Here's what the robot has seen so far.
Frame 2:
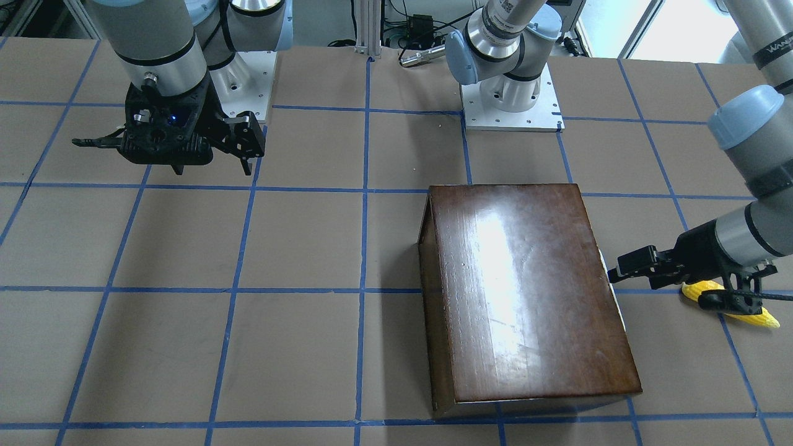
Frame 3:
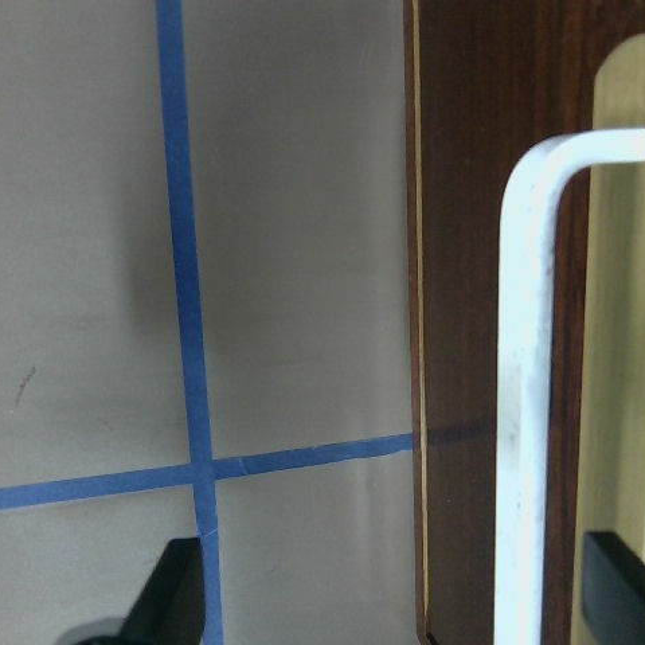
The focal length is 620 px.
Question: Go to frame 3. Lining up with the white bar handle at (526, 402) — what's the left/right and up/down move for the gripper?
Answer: 3.2 cm right; 4.0 cm up

